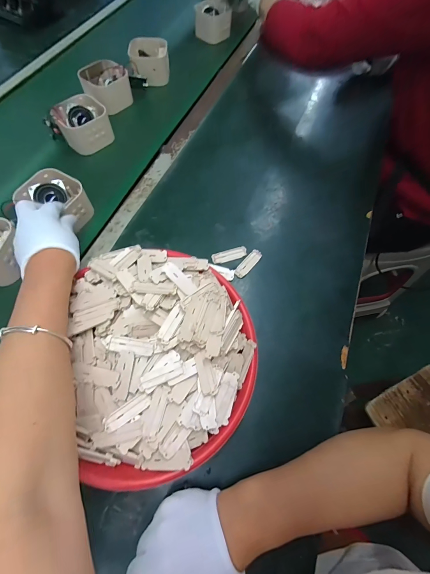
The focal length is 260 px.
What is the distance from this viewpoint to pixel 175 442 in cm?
30.1

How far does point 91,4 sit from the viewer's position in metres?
0.781

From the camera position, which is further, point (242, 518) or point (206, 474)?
point (206, 474)

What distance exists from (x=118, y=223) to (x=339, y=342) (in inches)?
16.13

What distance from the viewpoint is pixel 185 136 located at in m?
0.561

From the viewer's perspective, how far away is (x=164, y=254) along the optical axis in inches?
15.66

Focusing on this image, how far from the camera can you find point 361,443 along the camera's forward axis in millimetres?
315

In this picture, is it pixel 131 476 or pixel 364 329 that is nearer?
pixel 131 476

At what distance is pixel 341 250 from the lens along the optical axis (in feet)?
1.499

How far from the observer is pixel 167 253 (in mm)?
399

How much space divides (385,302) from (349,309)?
78.4 cm

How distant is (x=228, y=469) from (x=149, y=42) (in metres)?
0.891

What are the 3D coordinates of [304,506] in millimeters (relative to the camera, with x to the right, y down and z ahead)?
(91, 223, 267)

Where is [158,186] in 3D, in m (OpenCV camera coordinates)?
(-0.106, -0.189, 0.496)

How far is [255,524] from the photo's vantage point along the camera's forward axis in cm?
25.6

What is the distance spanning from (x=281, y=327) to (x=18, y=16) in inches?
41.73

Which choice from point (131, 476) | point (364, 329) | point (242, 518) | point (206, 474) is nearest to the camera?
point (242, 518)

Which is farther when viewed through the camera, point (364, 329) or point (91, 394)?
point (364, 329)

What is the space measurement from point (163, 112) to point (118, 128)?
11.4cm

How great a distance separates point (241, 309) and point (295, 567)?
289 millimetres

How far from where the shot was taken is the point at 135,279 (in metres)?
0.352

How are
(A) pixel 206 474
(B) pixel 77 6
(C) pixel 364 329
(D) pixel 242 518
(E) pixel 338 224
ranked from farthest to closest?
(C) pixel 364 329 → (B) pixel 77 6 → (E) pixel 338 224 → (A) pixel 206 474 → (D) pixel 242 518

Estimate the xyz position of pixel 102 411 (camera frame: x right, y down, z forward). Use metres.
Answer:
(-0.135, 0.149, 0.315)
